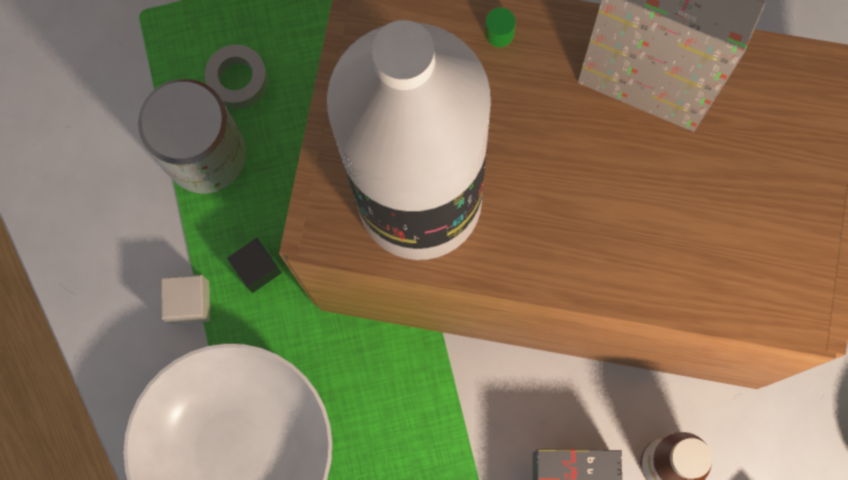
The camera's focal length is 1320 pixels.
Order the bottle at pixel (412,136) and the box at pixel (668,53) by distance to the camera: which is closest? The bottle.
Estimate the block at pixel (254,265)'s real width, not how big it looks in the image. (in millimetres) 32 millimetres.
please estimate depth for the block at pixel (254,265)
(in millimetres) 1145 millimetres.
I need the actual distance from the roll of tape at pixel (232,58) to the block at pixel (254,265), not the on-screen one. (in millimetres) 197 millimetres.
